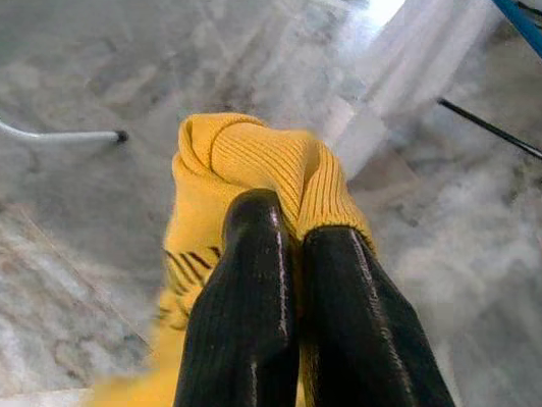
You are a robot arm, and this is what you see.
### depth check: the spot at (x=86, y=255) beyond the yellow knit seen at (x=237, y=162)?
yes

